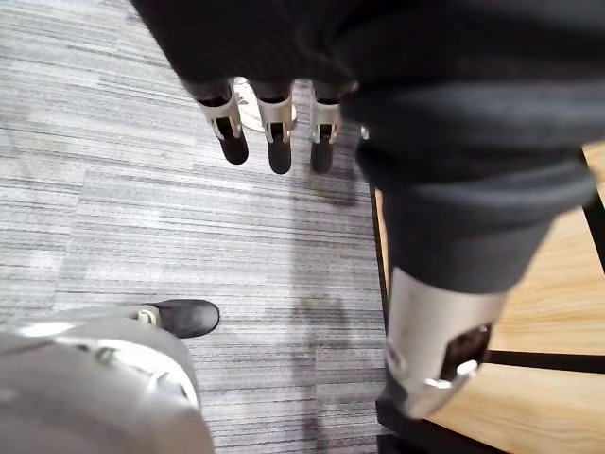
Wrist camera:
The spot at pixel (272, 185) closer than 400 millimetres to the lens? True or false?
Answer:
False
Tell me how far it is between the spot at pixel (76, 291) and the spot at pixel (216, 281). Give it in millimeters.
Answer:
Approximately 226 millimetres
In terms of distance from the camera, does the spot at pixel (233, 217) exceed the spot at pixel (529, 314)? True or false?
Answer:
True
